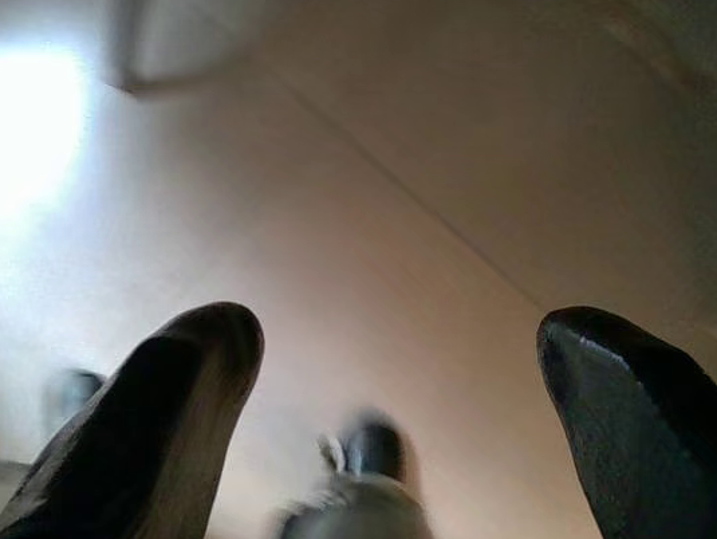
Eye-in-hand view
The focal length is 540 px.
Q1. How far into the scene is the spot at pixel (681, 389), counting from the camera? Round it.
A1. ~3 in

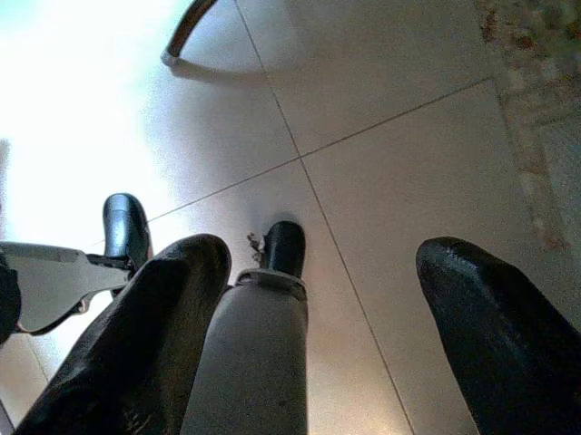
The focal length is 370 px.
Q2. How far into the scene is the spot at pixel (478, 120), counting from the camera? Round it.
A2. ~23 in

